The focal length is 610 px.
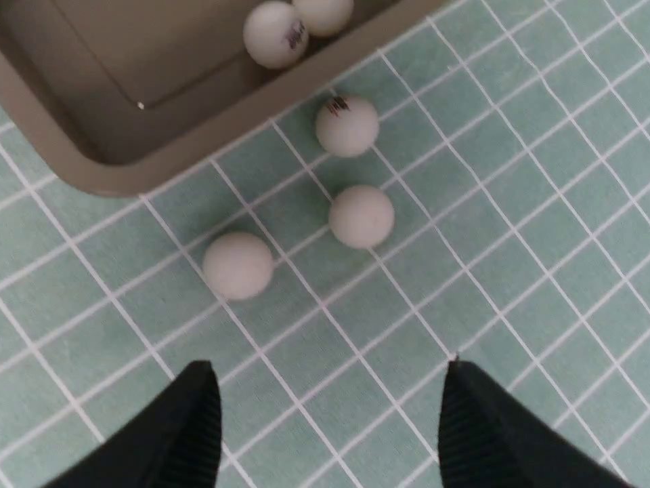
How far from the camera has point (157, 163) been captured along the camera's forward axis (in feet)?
0.905

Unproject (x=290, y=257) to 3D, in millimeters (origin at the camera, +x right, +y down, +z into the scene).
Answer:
(-21, 8, 374)

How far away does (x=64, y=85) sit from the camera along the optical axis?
1.183ft

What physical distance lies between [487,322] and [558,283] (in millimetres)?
62

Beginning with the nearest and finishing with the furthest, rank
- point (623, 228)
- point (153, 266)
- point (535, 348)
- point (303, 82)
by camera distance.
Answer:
point (303, 82), point (153, 266), point (535, 348), point (623, 228)

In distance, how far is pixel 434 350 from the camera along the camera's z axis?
15.16 inches

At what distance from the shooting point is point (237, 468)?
339 mm

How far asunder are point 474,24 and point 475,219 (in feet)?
0.492

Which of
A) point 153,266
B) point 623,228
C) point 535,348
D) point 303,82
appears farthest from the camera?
point 623,228

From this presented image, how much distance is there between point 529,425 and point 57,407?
0.968 feet

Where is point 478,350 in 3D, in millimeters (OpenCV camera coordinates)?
(98, 69, 393)

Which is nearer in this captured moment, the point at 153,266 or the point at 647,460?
the point at 153,266

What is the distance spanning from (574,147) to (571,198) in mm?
40

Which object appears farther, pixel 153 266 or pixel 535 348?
pixel 535 348

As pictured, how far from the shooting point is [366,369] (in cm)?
37.1

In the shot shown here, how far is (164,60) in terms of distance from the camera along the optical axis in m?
0.380

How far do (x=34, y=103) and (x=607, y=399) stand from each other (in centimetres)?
38.2

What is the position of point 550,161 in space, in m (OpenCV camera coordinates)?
(0.162, -0.059, 0.441)

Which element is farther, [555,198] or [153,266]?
[555,198]

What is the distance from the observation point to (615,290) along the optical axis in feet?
1.413

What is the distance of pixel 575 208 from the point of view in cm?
43.7

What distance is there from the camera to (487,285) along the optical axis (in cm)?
40.5

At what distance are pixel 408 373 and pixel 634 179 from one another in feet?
0.760
